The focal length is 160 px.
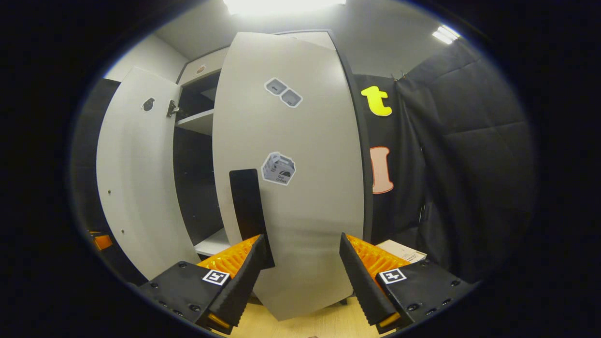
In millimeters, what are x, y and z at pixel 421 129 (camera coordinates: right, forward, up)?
(772, 724, 299)

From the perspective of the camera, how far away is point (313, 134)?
25.1cm

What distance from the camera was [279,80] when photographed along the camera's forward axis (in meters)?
0.248

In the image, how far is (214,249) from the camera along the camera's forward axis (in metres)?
0.341

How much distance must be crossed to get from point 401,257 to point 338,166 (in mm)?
599

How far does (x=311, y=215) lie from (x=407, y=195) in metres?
0.880

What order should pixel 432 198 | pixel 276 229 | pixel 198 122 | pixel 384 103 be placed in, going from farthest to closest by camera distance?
pixel 384 103
pixel 432 198
pixel 198 122
pixel 276 229

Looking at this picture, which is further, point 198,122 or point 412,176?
point 412,176

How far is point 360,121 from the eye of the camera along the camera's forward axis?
0.840ft

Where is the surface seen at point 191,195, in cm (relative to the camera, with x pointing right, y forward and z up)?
(-35.3, 39.3, -9.3)

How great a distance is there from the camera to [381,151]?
32.26 inches

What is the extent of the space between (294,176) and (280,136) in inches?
3.10

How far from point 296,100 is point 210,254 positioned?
19.29 inches

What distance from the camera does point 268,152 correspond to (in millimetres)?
244

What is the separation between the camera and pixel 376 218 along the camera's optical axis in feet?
2.629

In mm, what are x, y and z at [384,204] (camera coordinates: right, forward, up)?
(515, 807, -243)

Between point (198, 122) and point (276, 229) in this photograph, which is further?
point (198, 122)

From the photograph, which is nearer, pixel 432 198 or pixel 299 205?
pixel 299 205

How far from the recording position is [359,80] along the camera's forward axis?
0.887 m

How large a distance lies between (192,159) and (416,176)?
117.2 cm

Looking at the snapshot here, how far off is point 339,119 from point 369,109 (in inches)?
30.62

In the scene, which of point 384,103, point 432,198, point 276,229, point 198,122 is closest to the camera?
point 276,229

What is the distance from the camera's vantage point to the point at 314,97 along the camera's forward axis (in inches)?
9.95
